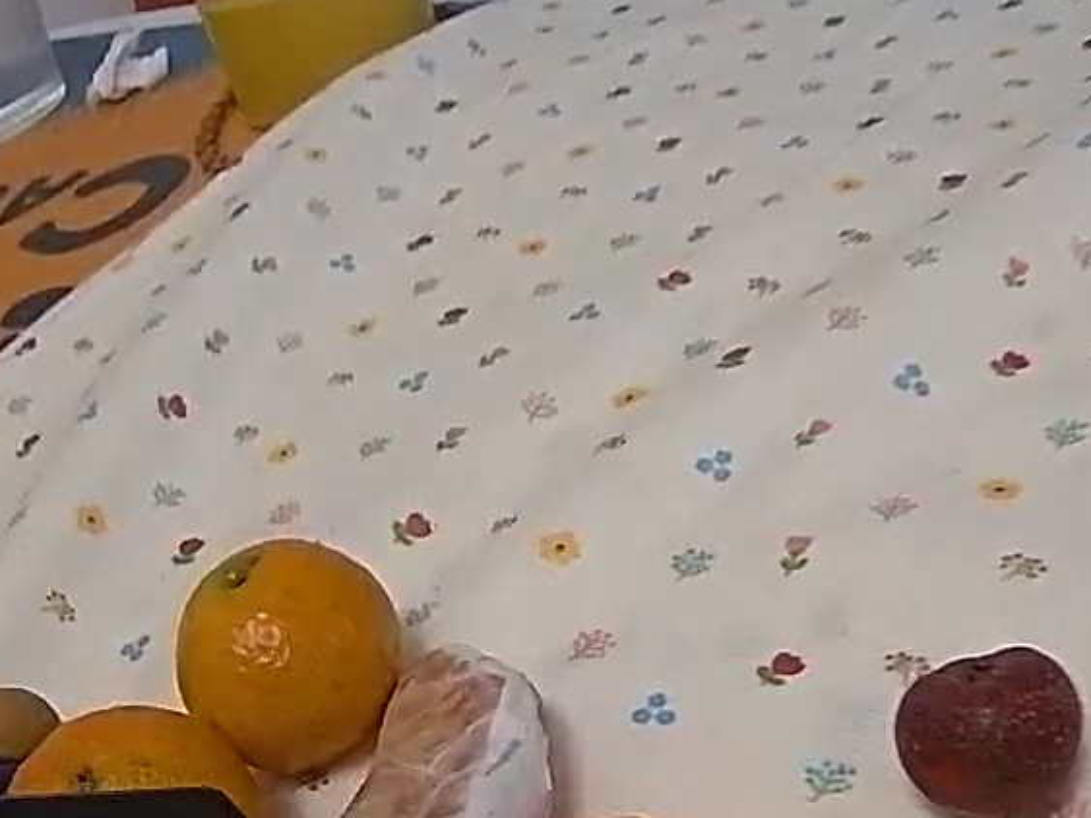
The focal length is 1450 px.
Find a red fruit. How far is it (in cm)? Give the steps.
Pixel: (985, 733)
Edges: (894, 734), (1082, 734)
Size in pixels = 1082 − 894 = 188 px
True size ≈ 2.6 cm
Depth = focal length × true size ÷ size in pixels = 1450 × 2.6 ÷ 188 = 20.1 cm
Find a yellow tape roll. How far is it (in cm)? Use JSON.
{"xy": [297, 14], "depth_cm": 46.0}
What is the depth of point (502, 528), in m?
0.280
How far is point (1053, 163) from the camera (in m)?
0.318
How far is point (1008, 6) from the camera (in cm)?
41.8
